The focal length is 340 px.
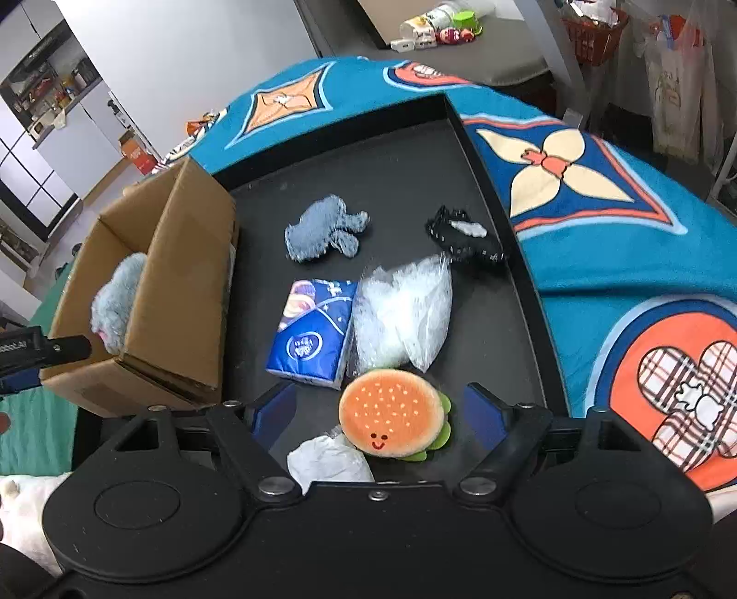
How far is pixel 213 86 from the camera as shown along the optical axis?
1180 mm

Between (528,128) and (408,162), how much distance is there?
12.4 cm

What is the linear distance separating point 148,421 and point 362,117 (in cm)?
31.7

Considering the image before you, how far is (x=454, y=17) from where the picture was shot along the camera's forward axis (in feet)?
1.693

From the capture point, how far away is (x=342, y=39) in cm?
57.6

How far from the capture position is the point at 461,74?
1.358ft

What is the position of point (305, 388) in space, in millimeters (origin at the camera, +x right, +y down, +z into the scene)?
(-47, 55, 215)

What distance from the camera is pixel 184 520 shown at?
0.136 ft

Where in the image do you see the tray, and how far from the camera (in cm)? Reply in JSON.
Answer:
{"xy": [414, 152], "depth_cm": 29.5}

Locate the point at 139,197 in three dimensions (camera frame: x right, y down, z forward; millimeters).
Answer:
(-230, -102, 261)

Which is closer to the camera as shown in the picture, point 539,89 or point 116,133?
point 539,89

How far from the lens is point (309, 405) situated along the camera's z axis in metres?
0.209

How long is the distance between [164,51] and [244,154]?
1224mm

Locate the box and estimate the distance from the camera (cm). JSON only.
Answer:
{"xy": [179, 286], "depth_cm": 20.3}

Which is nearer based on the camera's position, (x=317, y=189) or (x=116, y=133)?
(x=317, y=189)

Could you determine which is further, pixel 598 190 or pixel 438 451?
pixel 598 190

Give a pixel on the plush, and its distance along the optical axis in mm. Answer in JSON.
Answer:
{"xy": [115, 300], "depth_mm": 226}

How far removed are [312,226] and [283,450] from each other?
0.168 meters

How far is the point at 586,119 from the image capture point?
1.646ft

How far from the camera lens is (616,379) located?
169 mm
